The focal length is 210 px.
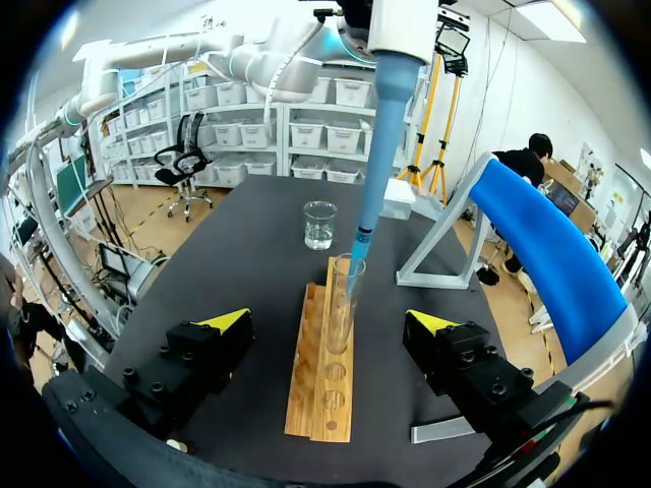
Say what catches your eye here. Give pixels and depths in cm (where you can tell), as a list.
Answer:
- clear test tube (341,295)
- rack (323,377): 17.5 cm

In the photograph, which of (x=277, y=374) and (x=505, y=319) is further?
(x=505, y=319)

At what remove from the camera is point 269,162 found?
1997 millimetres

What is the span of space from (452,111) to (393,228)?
5.458ft

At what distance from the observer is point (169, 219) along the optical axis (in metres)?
1.70

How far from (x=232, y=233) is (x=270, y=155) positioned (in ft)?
6.19

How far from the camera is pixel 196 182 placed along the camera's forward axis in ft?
6.88

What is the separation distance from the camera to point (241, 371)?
235 millimetres

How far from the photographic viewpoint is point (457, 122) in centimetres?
178.3

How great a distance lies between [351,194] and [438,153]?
6.336 feet

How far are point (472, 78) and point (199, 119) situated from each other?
2.74 metres

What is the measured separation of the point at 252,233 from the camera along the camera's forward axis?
1.546 ft

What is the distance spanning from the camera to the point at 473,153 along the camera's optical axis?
194.8cm

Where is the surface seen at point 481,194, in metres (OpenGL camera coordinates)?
(0.203, 0.057, -0.231)

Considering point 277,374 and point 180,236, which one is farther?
point 180,236

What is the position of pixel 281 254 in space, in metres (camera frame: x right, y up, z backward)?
(-0.098, -0.035, -0.426)

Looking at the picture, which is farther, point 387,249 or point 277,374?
point 387,249

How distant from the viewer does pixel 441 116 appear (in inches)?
69.49
